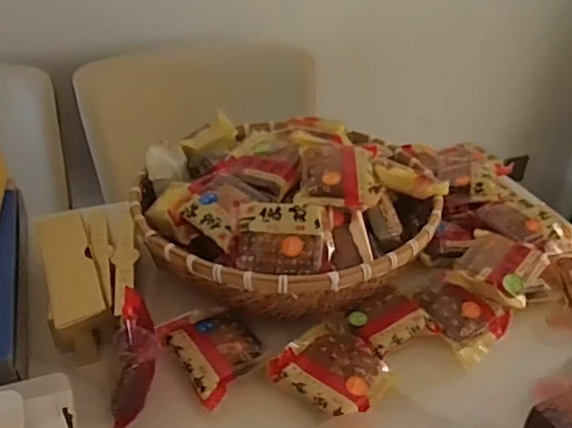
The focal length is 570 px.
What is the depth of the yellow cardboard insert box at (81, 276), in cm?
64.6
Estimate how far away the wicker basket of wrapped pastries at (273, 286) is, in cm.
67.3
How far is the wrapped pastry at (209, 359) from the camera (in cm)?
57.8
